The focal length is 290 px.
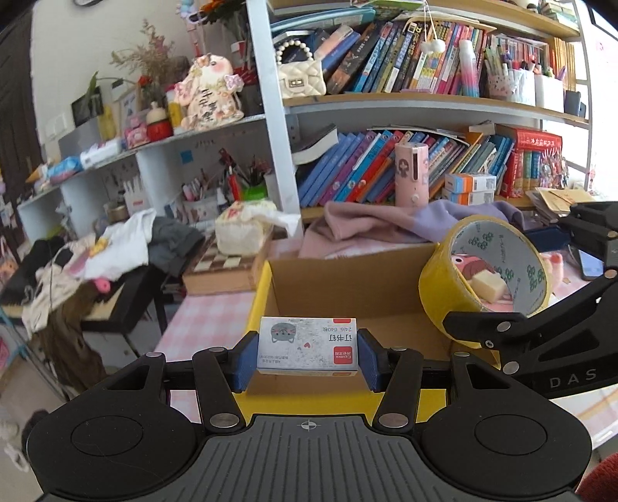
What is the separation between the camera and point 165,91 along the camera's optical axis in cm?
60.9

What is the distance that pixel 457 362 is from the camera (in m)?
0.08

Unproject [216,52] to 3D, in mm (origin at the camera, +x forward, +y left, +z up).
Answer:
(630, 273, 617)

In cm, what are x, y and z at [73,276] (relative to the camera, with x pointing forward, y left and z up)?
(55.3, 60.6, -2.5)

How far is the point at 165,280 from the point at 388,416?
2.303 feet

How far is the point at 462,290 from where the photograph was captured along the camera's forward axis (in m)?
0.14

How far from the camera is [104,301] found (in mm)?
525

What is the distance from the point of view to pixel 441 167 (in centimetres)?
67.4

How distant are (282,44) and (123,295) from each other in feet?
2.15

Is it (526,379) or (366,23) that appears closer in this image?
(526,379)

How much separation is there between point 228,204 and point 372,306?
1.888 ft

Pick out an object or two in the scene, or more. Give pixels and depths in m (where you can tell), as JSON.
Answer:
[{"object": "pink checked tablecloth", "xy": [204, 321], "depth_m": 0.465}, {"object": "small white staple box", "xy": [307, 345], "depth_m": 0.143}, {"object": "bookshelf", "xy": [386, 170], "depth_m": 0.681}, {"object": "tissue pack", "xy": [241, 231], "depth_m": 0.518}, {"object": "open yellow cardboard box", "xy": [347, 285], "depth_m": 0.392}, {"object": "tape roll", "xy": [485, 270]}]

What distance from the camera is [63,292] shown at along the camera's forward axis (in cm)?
51.5

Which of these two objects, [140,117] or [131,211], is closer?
[140,117]

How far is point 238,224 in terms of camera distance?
1.682 ft

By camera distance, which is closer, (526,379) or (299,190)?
(526,379)

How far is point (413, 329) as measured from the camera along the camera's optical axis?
388 mm

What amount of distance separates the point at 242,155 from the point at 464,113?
2.342 feet
